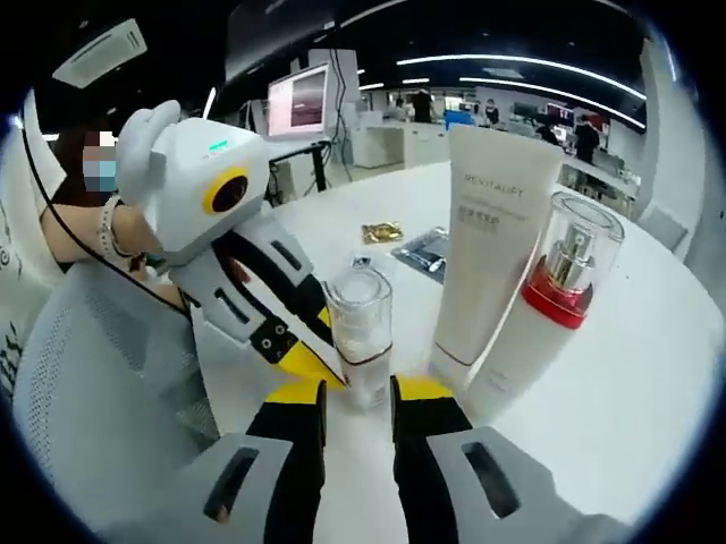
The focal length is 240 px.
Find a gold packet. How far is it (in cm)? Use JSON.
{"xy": [379, 232], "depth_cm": 39.9}
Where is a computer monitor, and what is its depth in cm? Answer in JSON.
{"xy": [296, 96], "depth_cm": 58.8}
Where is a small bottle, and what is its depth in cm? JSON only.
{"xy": [538, 325], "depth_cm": 8.8}
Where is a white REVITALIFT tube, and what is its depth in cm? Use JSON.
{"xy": [505, 172], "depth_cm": 9.0}
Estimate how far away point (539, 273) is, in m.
0.090
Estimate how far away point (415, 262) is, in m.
0.323
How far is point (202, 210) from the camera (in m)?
0.092
